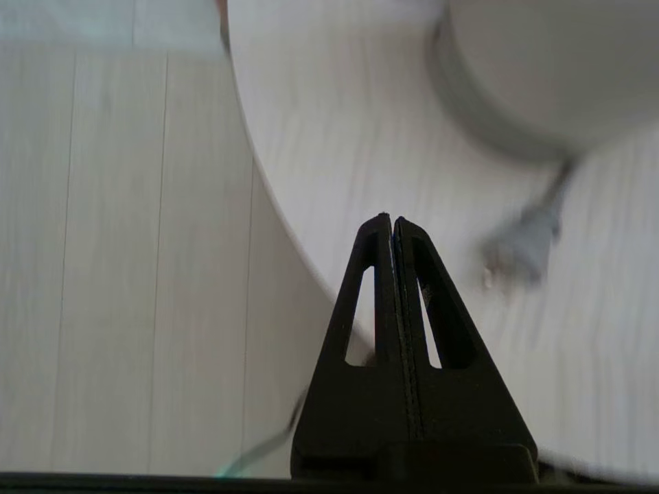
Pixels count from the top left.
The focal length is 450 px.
What's nearer the camera in this picture, pixel [18, 293] or the kettle at [598, 62]?
[a] pixel [18, 293] [b] the kettle at [598, 62]
-> b
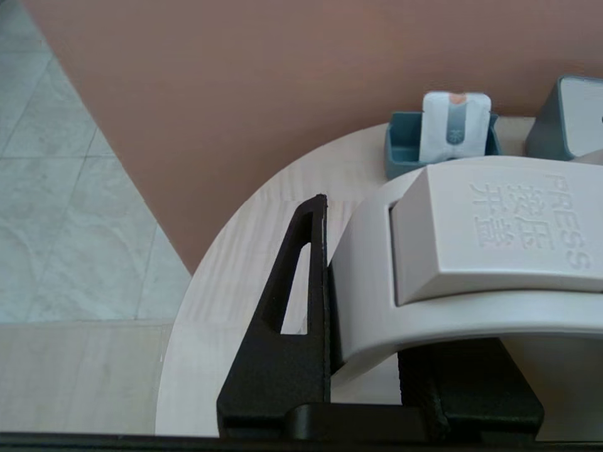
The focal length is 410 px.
What's nearer the camera in this picture, the tiled floor at [15, 188] or pixel [305, 66]?
[a] pixel [305, 66] [b] the tiled floor at [15, 188]
-> a
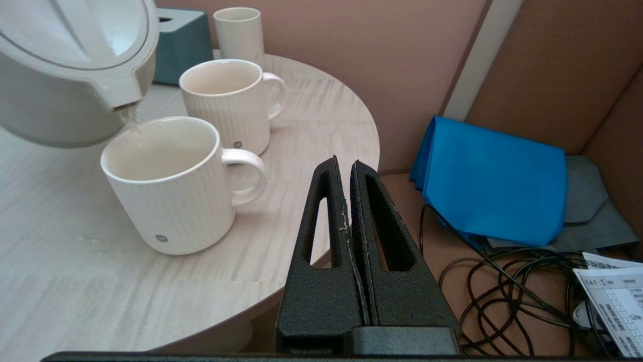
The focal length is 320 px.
What's nearer the camera in this picture, pixel [77, 226] or the bench at [442, 244]?
[a] pixel [77, 226] [b] the bench at [442, 244]
-> a
